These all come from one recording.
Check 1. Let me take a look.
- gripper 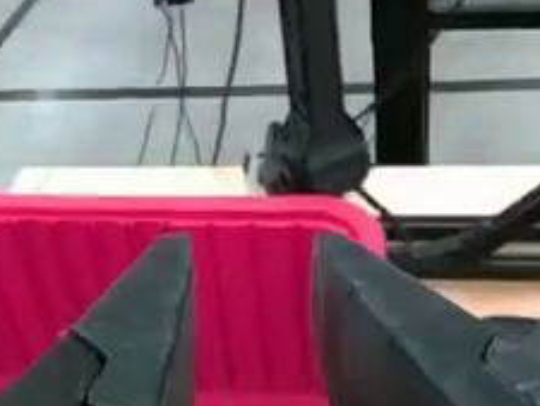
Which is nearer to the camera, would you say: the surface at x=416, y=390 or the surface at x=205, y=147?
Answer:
The surface at x=416, y=390.
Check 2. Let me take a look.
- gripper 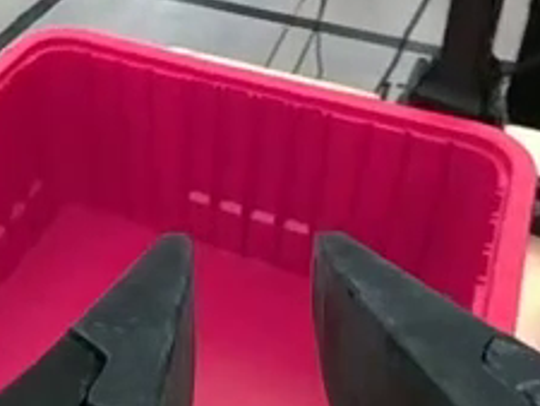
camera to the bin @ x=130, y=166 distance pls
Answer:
0.76m.
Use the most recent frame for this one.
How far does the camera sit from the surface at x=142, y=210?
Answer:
0.79m.
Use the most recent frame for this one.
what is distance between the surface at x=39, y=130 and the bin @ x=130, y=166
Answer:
0.10m.
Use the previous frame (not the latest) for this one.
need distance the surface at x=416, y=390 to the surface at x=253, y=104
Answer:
2.67m.
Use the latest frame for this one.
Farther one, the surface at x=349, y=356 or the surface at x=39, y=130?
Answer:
The surface at x=39, y=130.
